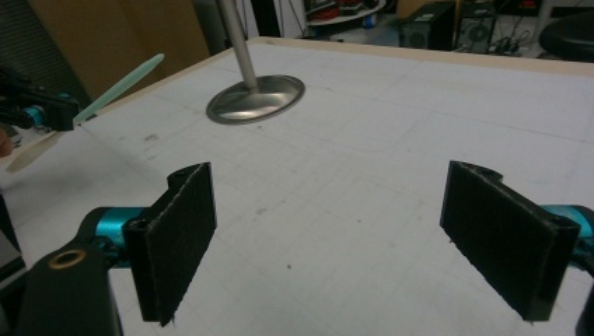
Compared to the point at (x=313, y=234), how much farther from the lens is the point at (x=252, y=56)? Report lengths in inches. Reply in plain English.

The gap is 14.9 inches.

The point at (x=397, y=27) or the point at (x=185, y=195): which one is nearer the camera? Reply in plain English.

Closer: the point at (x=185, y=195)

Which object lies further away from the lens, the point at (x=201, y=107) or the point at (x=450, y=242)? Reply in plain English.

That would be the point at (x=201, y=107).

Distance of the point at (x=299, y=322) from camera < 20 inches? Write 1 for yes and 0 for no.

1

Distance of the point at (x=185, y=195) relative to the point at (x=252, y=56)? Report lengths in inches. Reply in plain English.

Looks like 22.9 inches.

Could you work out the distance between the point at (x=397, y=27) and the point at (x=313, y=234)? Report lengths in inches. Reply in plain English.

Estimated: 112.1 inches.

